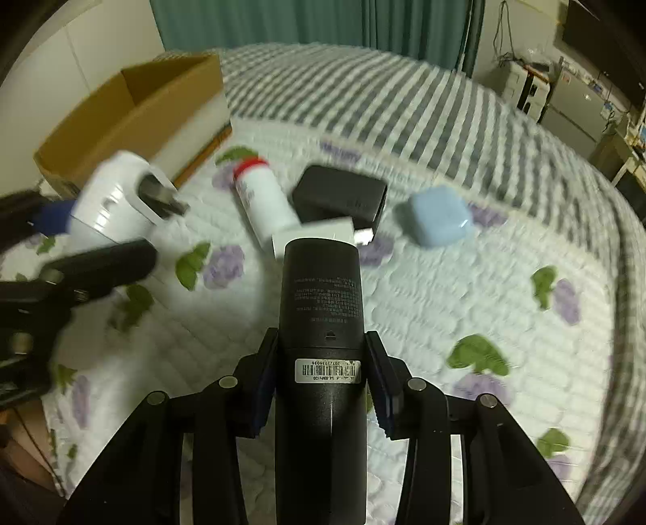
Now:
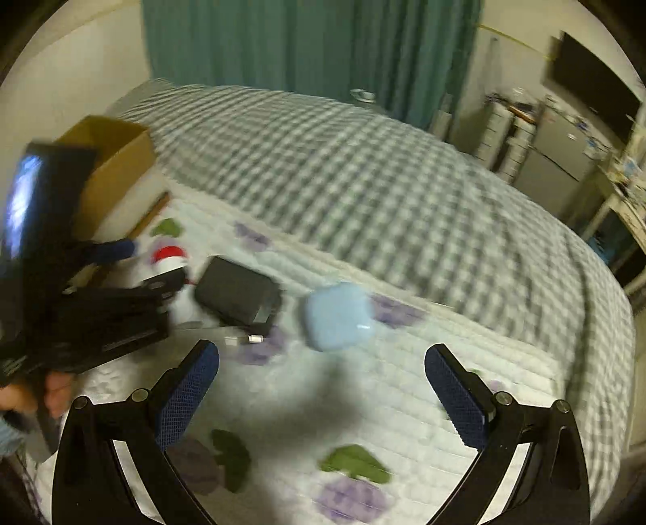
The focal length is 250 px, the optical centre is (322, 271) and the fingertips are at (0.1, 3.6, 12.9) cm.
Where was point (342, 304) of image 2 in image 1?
[446, 202]
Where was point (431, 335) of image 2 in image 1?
[515, 235]
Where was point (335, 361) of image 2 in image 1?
[441, 257]
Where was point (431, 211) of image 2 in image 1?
[492, 138]
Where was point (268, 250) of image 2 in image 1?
[359, 164]
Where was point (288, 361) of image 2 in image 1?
[398, 260]
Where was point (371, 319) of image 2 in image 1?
[469, 217]
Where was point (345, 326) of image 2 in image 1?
[452, 221]
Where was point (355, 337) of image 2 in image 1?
[459, 231]
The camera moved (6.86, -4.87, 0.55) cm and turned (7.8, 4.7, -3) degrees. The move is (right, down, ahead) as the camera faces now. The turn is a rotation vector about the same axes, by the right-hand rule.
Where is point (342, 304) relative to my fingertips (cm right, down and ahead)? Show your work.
Match in image 1: (446, 202)
Lens distortion: too large to triangulate
Depth by eye ≈ 18.1 cm
Right of the camera = (x − centre x) × depth / focal length = (342 − 322) × 18.1 / 250 = 1.4 cm
Down from the camera = (y − centre y) × depth / focal length = (304 − 271) × 18.1 / 250 = 2.4 cm
From the fingertips = (right, down, depth) − fingertips = (1.4, 2.4, 18.1) − (0.1, 3.6, 12.9) = (1.3, -1.2, 5.2) cm
Between the fingers? no
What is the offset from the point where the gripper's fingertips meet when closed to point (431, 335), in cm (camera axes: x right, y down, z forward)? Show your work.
Match in image 1: (515, 235)
Lens distortion: too large to triangulate
Depth by eye ≈ 17.5 cm
Right of the camera ≈ 8.4 cm
Down from the camera ≈ 5.0 cm
From the fingertips = (right, down, depth) − fingertips = (8.4, 5.0, 17.5) − (0.1, 3.6, 12.9) = (8.3, 1.4, 4.6) cm
Between the fingers? no
